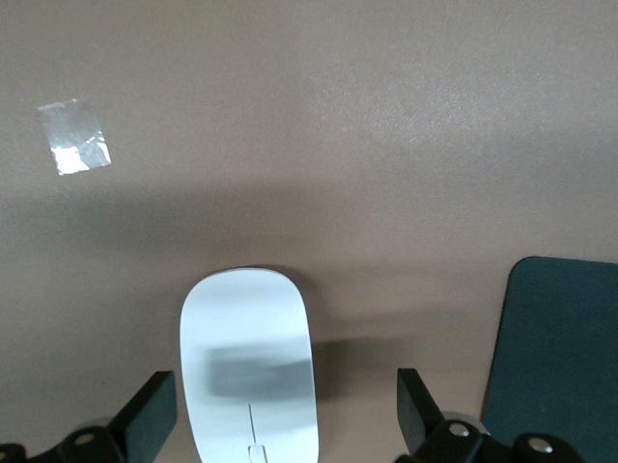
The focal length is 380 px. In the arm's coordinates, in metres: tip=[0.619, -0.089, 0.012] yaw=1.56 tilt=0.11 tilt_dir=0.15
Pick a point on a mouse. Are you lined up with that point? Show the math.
Mouse: at (252, 362)
Spot straight below the gripper: (289, 370)
Offset right in the image ≈ -0.016 m
Offset up in the image ≈ 0.005 m
Image right, in the arm's axes = (cos(yaw), sin(yaw)) = (cos(1.56), sin(1.56)) = (0.011, 1.000)
Image up, in the arm's axes = (-sin(yaw), cos(yaw)) = (-1.000, 0.011)
Move = offset right × image right + offset up × image up = -0.016 × (0.011, 1.000) + 0.005 × (-1.000, 0.011) = (-0.005, -0.016) m
New position = tip + move = (0.619, -0.089) + (-0.005, -0.016) = (0.614, -0.105) m
Length of the move = √((-0.005)² + (-0.016)²) = 0.017 m
Lined up (within 0.02 m)? 0.017 < 0.02, so yes
